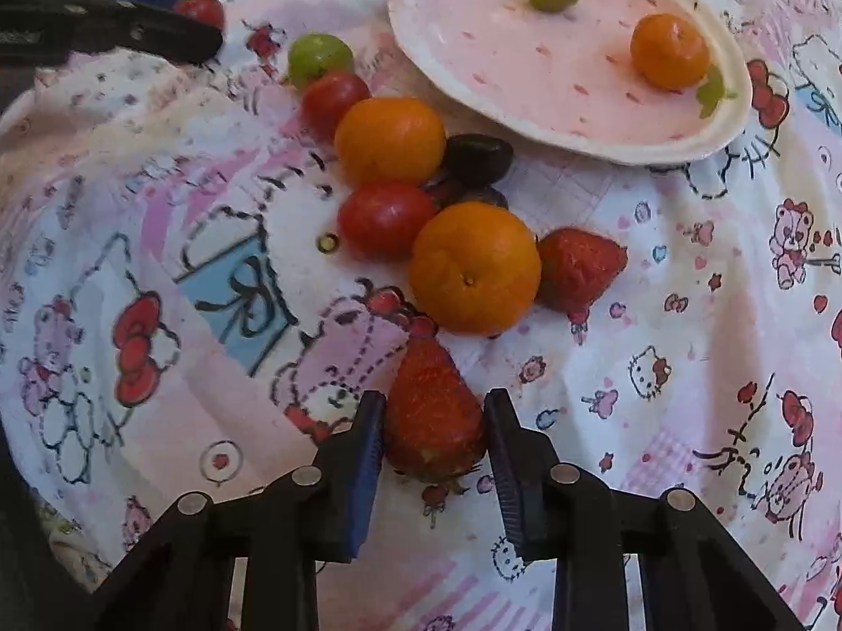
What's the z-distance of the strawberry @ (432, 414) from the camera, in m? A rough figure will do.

0.10 m

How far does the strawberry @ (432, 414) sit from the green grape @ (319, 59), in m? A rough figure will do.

0.16 m

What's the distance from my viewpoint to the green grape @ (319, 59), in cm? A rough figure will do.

15 cm

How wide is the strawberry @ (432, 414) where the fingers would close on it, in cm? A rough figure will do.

3 cm

